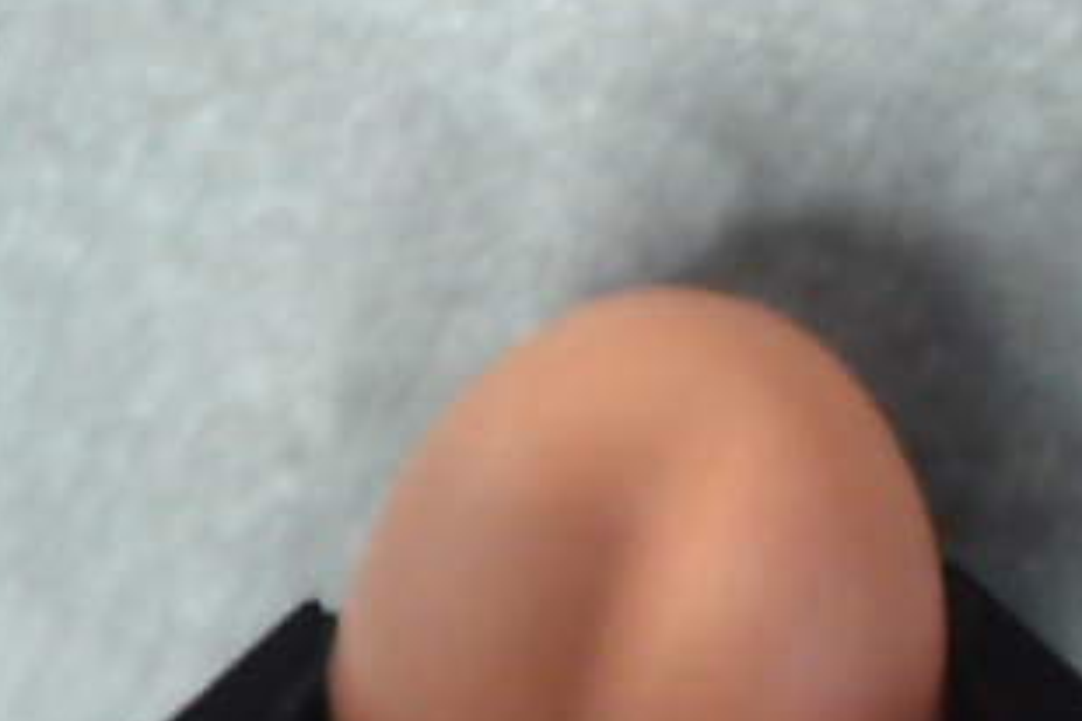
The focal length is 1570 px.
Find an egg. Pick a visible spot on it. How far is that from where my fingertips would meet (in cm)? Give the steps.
Where the fingertips would meet: pixel (635, 636), depth ≈ 12.3 cm
Egg: pixel (639, 663), depth ≈ 9.4 cm
Forward = object depth − fingertip depth = 9.4 − 12.3 = -2.9 cm
Right of the fingertips ≈ 0.0 cm
Down from the fingertips ≈ -0.5 cm
Total distance = √(forward² + right² + down²) = √((-2.9)² + 0.0² + (-0.5)²) = 2.9 cm
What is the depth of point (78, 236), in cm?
14.7
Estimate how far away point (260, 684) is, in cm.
10.3
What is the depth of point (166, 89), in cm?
14.6
